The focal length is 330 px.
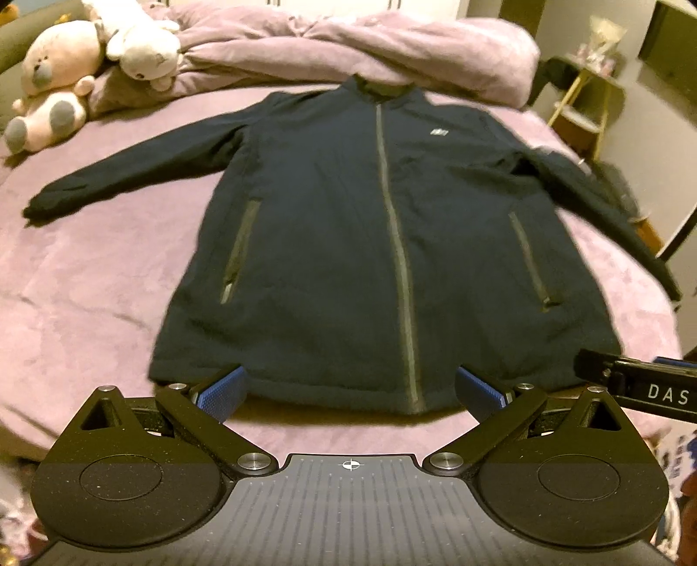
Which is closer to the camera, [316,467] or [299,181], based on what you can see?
[316,467]

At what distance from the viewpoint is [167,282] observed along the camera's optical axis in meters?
0.333

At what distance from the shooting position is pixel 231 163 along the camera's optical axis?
40.5 centimetres

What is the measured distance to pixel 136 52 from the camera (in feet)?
1.635

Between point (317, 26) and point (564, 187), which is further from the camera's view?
point (317, 26)

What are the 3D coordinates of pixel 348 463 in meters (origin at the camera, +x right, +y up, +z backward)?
(0.000, -0.037, -0.062)

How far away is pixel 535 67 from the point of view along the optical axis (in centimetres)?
68.3

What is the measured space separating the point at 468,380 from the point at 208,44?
96.8cm

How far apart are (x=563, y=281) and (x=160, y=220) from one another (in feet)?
1.772

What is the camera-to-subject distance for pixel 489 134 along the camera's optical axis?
0.541 meters

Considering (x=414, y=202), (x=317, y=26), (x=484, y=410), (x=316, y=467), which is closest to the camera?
(x=316, y=467)

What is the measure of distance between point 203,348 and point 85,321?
0.607 ft

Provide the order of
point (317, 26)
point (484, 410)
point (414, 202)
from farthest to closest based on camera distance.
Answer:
point (317, 26)
point (414, 202)
point (484, 410)

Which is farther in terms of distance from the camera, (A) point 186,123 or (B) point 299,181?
(A) point 186,123

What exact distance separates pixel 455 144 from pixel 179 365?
0.532 meters

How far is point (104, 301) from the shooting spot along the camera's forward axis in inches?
12.19

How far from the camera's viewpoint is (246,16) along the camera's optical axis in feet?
2.148

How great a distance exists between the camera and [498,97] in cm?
72.1

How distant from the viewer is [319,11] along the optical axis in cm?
139.4

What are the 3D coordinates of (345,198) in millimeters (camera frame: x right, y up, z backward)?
(-4, 117, -412)

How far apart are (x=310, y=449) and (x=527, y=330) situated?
0.807 ft

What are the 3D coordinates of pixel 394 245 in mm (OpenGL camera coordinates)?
(52, 49, -364)

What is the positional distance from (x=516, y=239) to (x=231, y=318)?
13.87 inches
